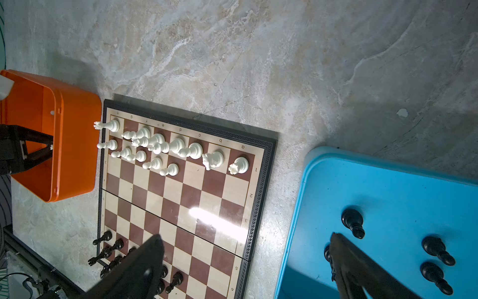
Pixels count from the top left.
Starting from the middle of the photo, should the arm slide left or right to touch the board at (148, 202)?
left
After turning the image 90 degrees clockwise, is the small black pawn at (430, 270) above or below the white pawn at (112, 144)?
below
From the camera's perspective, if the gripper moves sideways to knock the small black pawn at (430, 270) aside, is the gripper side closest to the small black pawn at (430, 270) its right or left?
right
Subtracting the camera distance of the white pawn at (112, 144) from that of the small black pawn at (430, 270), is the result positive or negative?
negative
